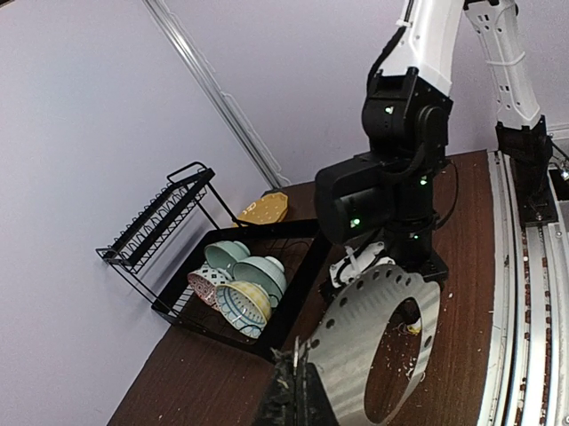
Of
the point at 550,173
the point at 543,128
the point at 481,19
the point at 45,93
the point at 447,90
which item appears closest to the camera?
the point at 447,90

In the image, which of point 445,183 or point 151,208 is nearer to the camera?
point 445,183

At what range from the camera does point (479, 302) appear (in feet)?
1.152

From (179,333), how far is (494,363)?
649 millimetres

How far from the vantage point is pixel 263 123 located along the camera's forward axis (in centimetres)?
89.7

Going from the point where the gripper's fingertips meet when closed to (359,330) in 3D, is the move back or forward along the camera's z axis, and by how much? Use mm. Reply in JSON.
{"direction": "forward", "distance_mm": 25}

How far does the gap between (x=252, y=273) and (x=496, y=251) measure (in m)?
0.414

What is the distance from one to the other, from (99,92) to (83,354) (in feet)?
2.067

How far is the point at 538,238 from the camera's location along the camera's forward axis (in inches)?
14.06

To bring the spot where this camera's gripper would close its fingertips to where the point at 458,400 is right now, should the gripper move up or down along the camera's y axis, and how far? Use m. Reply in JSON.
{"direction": "down", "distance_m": 0.159}

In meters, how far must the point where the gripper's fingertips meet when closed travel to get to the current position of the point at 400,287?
0.063

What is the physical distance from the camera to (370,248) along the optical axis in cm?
33.3

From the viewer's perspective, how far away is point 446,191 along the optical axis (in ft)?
1.822

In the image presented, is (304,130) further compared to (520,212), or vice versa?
(304,130)

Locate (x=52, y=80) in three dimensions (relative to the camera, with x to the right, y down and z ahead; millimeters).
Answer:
(-573, -335, 495)

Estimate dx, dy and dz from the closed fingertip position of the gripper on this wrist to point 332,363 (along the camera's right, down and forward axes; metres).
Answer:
(0.015, 0.005, 0.018)

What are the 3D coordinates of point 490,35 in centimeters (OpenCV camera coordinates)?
(25.5, -24.2, 27.7)

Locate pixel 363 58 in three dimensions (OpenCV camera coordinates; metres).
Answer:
(0.163, -0.381, 0.614)

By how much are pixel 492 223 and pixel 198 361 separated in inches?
24.26

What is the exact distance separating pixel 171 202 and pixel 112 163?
0.184 meters

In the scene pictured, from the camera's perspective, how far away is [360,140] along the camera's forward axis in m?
0.785

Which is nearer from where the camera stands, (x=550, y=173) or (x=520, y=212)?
(x=520, y=212)

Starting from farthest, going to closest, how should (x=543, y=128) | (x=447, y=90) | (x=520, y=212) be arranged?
1. (x=520, y=212)
2. (x=543, y=128)
3. (x=447, y=90)

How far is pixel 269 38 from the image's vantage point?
674mm

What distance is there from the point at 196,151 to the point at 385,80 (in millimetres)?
678

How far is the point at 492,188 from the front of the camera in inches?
19.18

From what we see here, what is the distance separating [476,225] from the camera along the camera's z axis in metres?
0.448
